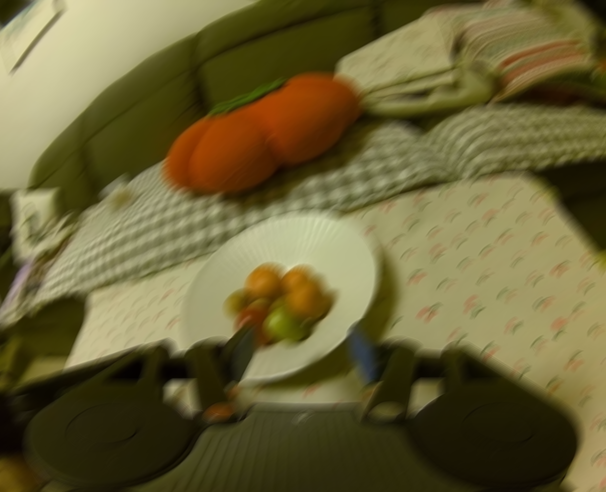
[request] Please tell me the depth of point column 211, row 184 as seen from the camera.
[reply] 14.8in
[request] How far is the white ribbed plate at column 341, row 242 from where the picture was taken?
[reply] 11.8in
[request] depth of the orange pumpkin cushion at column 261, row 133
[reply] 13.7in
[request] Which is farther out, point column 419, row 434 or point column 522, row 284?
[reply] point column 522, row 284
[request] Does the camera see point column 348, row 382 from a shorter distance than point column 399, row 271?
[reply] yep
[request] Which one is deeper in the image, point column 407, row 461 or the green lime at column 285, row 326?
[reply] the green lime at column 285, row 326
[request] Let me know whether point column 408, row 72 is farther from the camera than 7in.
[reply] yep
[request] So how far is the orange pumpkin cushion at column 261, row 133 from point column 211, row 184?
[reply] 4.0in
